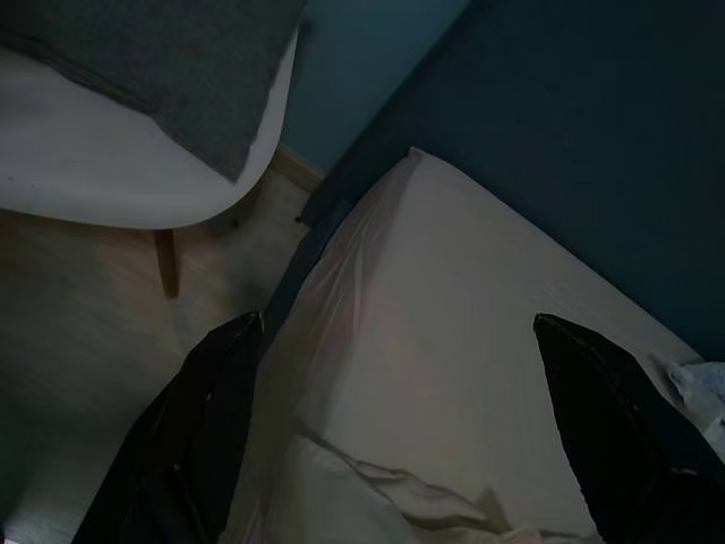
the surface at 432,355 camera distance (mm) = 493
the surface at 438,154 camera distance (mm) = 706
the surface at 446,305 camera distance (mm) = 542
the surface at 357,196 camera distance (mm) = 819
